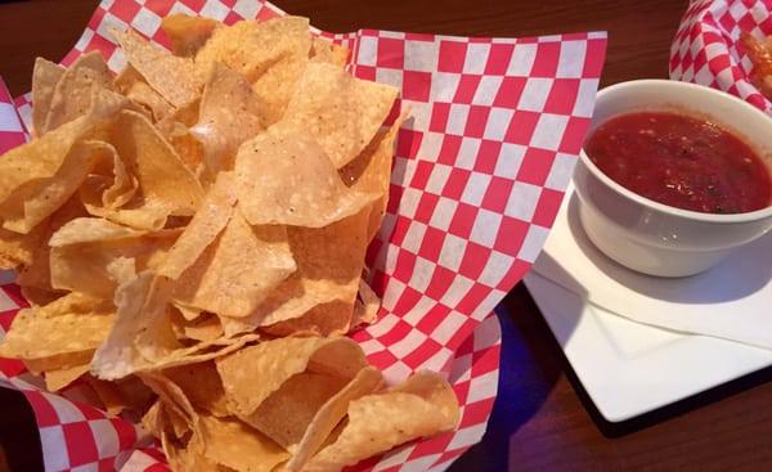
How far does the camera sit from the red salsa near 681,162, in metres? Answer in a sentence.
That's 0.42 m.

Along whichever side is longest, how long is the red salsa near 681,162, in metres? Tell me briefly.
Approximately 0.08 m.

